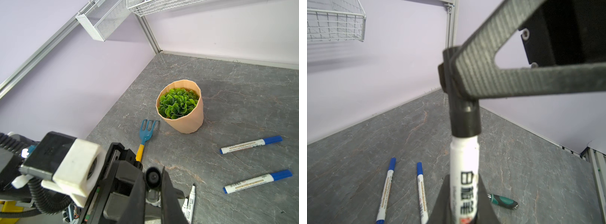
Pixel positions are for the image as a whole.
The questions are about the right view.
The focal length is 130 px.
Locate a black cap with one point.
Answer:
(465, 119)

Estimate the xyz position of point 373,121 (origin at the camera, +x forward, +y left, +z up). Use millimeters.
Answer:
(462, 297, -33)

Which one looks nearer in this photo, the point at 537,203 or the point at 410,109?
the point at 537,203

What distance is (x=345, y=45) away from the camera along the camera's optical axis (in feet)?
1.235

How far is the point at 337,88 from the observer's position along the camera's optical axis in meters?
0.397

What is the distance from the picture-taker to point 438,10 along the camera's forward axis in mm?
559

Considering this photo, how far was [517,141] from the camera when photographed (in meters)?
0.464

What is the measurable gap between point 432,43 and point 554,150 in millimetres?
662

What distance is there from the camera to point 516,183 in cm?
34.3

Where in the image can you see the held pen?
(464, 164)

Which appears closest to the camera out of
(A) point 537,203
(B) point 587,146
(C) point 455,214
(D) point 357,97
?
(C) point 455,214

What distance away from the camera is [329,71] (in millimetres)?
369

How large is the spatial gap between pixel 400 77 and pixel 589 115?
0.745 m

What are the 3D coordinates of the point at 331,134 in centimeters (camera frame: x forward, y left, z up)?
(40.5, 38.9, -6.5)

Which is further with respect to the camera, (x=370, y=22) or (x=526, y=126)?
(x=526, y=126)

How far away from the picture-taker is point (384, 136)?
41.6 cm

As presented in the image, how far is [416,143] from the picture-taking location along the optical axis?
1.341 ft

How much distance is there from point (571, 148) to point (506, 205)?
1.445ft

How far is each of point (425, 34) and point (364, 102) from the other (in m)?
0.364
